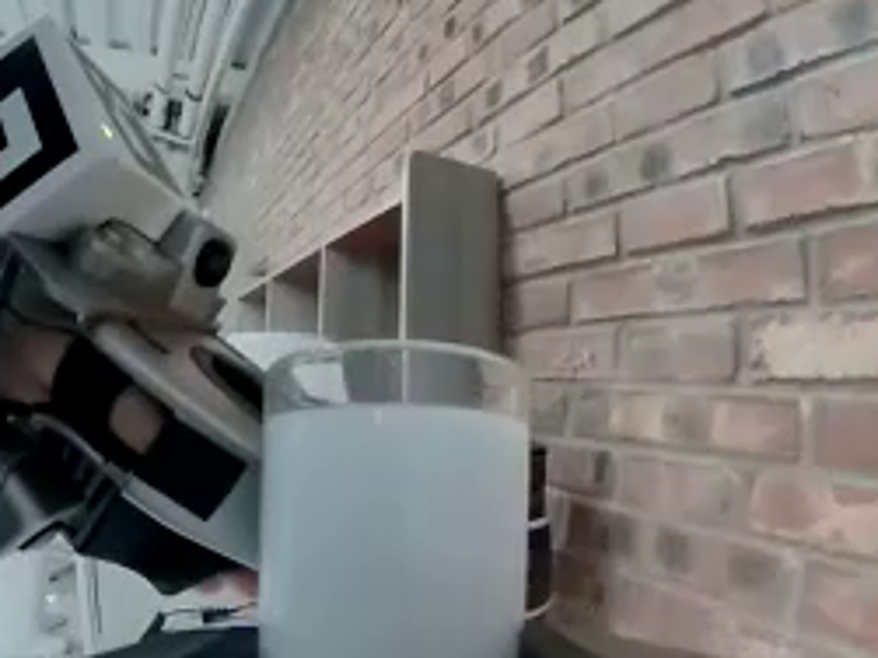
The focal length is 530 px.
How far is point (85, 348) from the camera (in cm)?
12.7
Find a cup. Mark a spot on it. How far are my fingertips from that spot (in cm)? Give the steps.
Where the fingertips would meet: at (350, 623), depth ≈ 10.7 cm
Cup: at (397, 579), depth ≈ 8.2 cm
Forward = object depth − fingertip depth = 8.2 − 10.7 = -2.5 cm
Right of the fingertips ≈ 0.9 cm
Down from the fingertips ≈ -2.0 cm
Total distance = √(forward² + right² + down²) = √((-2.5)² + 0.9² + (-2.0)²) = 3.3 cm
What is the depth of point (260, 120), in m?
2.082
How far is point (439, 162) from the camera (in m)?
0.598
